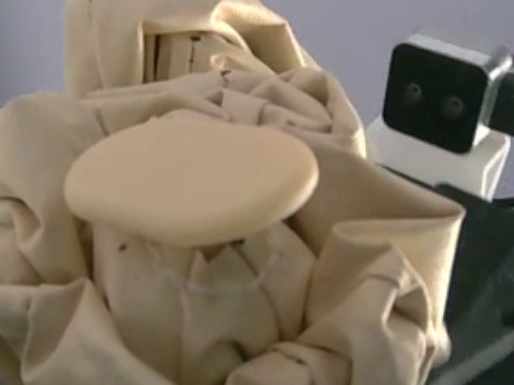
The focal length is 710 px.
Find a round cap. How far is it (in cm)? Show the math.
Location: (190, 178)
Opposite edges: (78, 158), (305, 204)
Span in the image = sqrt((305 - 78)**2 + (204 - 158)**2) = 232 px
Physical span ~ 2.9 cm
Depth = focal length * physical span / span in the image = 710 * 2.9 / 232 = 8.9 cm
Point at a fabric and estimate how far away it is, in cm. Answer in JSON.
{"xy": [209, 319], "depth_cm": 8.3}
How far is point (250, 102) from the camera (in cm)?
9.9
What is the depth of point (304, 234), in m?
0.091
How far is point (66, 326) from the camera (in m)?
0.085
